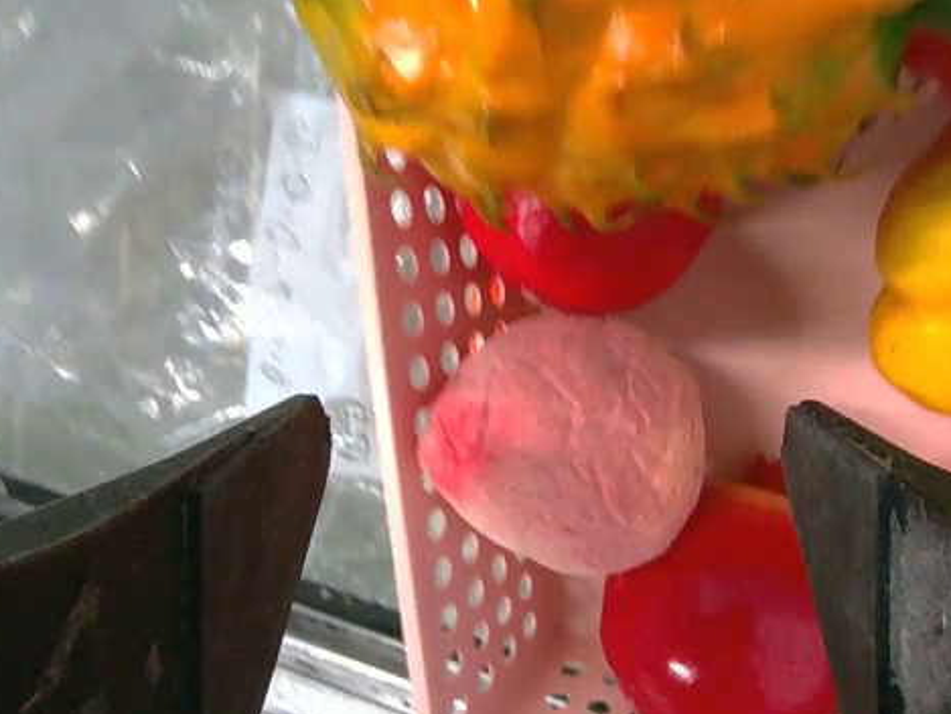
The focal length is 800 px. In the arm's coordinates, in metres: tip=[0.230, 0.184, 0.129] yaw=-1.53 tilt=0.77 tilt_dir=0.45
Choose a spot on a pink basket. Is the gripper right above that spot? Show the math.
Pink basket: at (453, 635)
Where the gripper would land: (704, 304)
Gap right in the picture ≈ -0.056 m
Gap up in the picture ≈ -0.091 m
Picture right, in the arm's axes = (cos(yaw), sin(yaw)) = (cos(-1.53), sin(-1.53)) = (0.041, -0.999)
Picture up, in the arm's axes = (-sin(yaw), cos(yaw)) = (0.999, 0.041)
Move = gap right · picture right + gap up · picture up = -0.056 · (0.041, -0.999) + (-0.091) · (0.999, 0.041) = (-0.093, 0.052) m
Target = tip + move = (0.230, 0.184) + (-0.093, 0.052) = (0.137, 0.236) m
Length of the move = √((-0.093)² + 0.052²) = 0.107 m
Lined up (within 0.02 m)? 0.107 ≥ 0.02, so no
